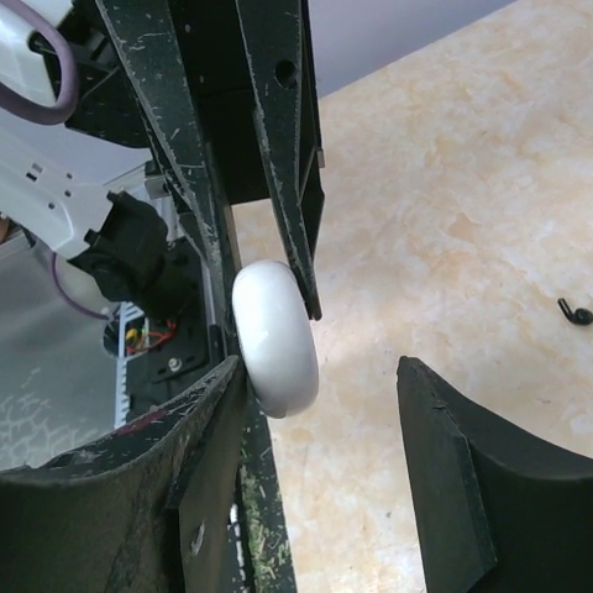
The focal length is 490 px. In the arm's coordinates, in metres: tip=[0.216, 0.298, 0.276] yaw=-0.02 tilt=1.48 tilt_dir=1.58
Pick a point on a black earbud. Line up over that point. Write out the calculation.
Black earbud: at (578, 311)
Where the gripper would land: (326, 366)
Error right in the image ≈ 0.130 m
Error up in the image ≈ 0.147 m
Image right, in the arm's axes = (cos(yaw), sin(yaw)) = (cos(-0.02), sin(-0.02)) = (1.000, -0.020)
Image up, in the arm's axes = (-sin(yaw), cos(yaw)) = (0.020, 1.000)
Move = error right × image right + error up × image up = 0.130 × (1.000, -0.020) + 0.147 × (0.020, 1.000) = (0.133, 0.144) m
New position = tip + move = (0.216, 0.298) + (0.133, 0.144) = (0.349, 0.442) m
Length of the move = √(0.133² + 0.144²) = 0.196 m
Lined up before the move (within 0.02 m)? 0.196 ≥ 0.02, so no
